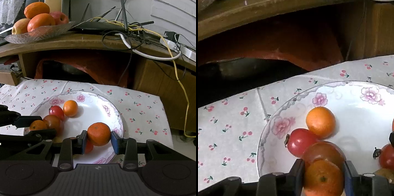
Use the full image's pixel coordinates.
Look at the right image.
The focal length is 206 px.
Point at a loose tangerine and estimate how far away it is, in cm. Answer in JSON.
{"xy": [320, 122], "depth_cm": 21.1}
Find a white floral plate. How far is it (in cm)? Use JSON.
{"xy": [358, 102], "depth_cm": 24.8}
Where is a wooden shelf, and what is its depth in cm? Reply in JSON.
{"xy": [273, 6], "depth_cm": 22.9}
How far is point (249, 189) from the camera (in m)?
0.094
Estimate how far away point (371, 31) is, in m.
0.340
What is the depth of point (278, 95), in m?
0.289
